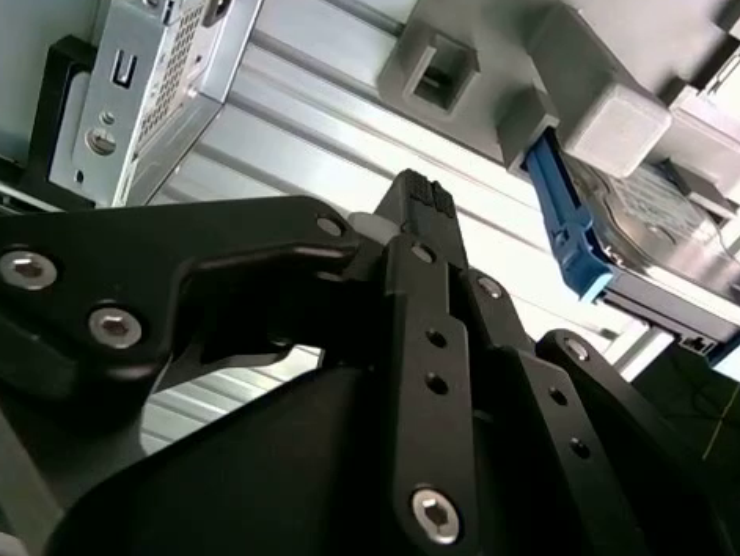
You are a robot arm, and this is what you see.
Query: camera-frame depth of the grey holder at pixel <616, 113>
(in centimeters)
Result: 20 centimeters
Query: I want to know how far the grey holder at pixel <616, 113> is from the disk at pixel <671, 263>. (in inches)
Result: 3 inches
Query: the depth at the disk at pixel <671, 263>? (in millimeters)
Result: 243 millimeters
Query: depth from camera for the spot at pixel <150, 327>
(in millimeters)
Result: 75 millimeters
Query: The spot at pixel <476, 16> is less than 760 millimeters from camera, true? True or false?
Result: True
